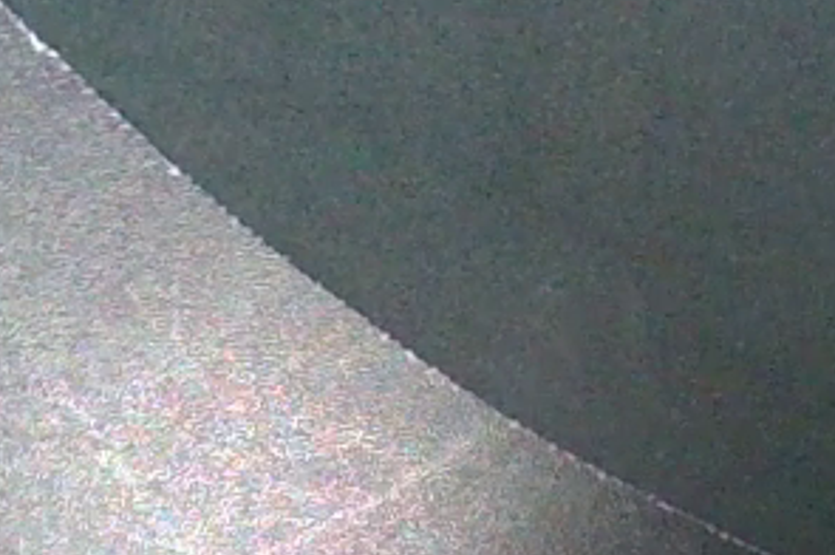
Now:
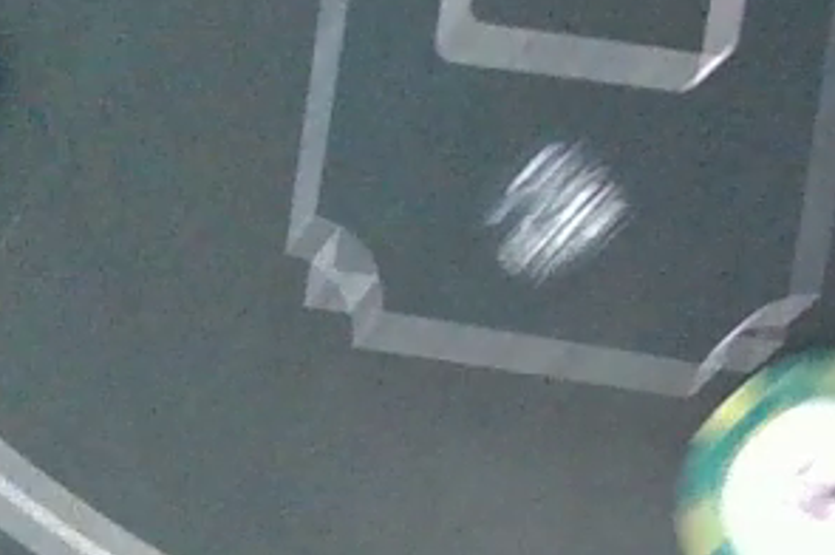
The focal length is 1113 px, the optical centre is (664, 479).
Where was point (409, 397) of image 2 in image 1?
out of view
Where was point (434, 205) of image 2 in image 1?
out of view
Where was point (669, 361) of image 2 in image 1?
out of view
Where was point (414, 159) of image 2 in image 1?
out of view
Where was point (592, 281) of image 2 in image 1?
out of view
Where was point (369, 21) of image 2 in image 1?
out of view
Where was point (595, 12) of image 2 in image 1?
out of view
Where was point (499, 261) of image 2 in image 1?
out of view
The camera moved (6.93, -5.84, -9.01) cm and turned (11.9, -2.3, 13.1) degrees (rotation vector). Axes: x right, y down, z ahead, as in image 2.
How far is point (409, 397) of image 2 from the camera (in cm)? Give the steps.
Match in image 1: out of view, so can't triangulate
Depth by eye: about 18.9 cm
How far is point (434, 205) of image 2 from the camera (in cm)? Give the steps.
Match in image 1: out of view, so can't triangulate
Depth by eye: about 18.7 cm
